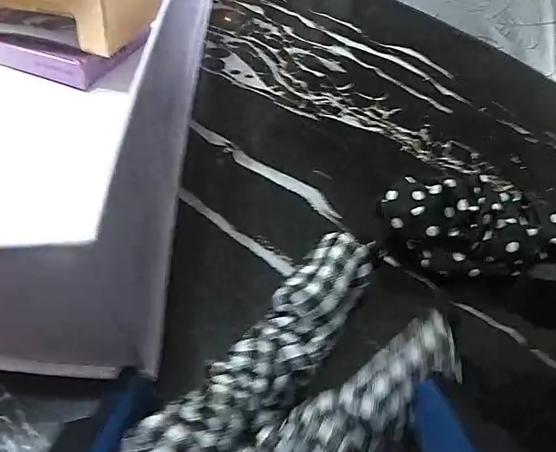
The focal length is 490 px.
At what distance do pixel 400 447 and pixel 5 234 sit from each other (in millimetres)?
139

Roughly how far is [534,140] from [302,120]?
4.30 inches

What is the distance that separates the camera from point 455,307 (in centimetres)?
14.5

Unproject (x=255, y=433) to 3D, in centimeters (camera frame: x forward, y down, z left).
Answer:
(10.3, 4.6, 0.5)

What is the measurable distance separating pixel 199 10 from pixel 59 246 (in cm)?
16.3

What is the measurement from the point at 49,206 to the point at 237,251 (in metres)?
0.067

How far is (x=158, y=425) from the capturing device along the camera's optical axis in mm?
94

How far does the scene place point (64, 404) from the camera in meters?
0.117

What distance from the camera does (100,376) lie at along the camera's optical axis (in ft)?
0.395

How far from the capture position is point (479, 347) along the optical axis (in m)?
0.137

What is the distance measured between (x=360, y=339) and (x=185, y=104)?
0.110m

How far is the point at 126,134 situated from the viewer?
0.099 meters

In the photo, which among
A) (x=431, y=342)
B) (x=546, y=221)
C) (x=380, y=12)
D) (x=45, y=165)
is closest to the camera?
(x=431, y=342)

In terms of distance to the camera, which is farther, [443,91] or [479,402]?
[443,91]

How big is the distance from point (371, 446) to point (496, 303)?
6.7 centimetres

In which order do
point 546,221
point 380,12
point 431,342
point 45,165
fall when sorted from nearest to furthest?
point 431,342, point 546,221, point 45,165, point 380,12

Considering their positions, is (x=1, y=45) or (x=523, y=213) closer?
(x=523, y=213)

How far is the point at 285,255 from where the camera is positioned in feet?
0.502

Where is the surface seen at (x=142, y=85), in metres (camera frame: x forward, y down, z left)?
(0.113, -0.034, 0.033)

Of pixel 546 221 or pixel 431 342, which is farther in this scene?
pixel 546 221

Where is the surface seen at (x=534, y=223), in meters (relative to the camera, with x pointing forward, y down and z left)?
(0.138, -0.002, -0.080)

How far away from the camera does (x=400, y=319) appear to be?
0.463ft

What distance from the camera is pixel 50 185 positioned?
0.161 meters
